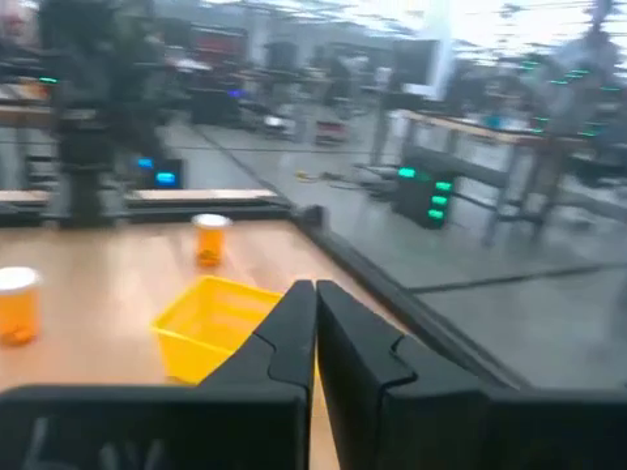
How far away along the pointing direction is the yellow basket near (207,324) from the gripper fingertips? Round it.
approx. 30 centimetres

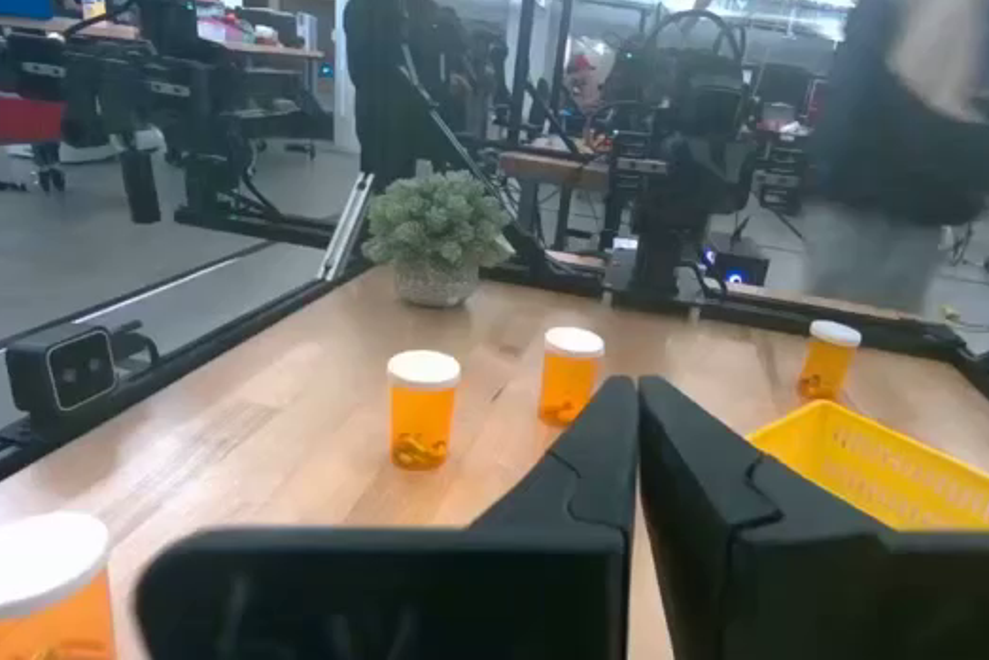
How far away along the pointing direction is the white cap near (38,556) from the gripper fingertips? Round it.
approx. 7 centimetres

